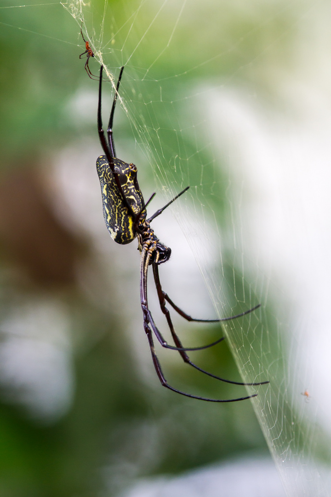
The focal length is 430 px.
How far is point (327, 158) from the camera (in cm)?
9.5
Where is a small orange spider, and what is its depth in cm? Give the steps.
Pixel: (88, 56)
Edge pixels: (82, 22), (92, 79)
Span in the image = sqrt((92 - 82)^2 + (79 - 22)^2) = 58 px
True span ≈ 1.8 cm
Distance from the camera = focal length * true span / span in the image = 430 * 1.8 / 58 = 13.3 cm
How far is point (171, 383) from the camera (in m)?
0.20
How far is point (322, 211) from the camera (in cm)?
10.0
